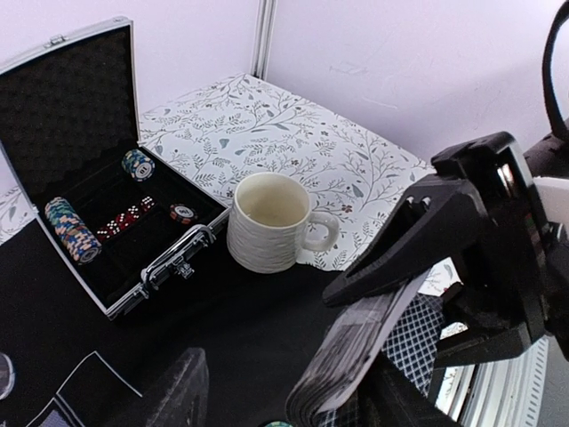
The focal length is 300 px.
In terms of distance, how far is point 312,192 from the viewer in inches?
18.92

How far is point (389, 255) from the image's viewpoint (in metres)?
0.11

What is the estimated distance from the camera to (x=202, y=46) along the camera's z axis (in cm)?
59.1

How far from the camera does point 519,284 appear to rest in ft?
0.31

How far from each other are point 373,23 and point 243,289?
595mm

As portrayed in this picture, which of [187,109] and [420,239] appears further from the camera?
[187,109]

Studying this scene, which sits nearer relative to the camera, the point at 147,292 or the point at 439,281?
the point at 147,292

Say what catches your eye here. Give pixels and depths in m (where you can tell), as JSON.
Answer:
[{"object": "open metal case", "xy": [133, 268], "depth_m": 0.322}, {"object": "deck", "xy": [356, 356], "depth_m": 0.081}, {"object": "cream mug", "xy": [268, 221]}]

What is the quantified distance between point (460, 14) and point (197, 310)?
2.218ft

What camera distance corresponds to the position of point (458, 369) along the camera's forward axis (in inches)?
12.02

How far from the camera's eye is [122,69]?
1.114 feet

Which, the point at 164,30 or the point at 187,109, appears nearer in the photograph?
the point at 164,30

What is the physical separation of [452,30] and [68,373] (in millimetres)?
811

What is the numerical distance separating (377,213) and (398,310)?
39.7 cm

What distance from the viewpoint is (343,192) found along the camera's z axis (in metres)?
0.49

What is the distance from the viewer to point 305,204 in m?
0.35

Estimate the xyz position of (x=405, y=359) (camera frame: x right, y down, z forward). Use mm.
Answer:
(47, 57, 98)

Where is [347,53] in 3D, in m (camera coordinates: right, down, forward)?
(0.153, -0.365, 0.637)
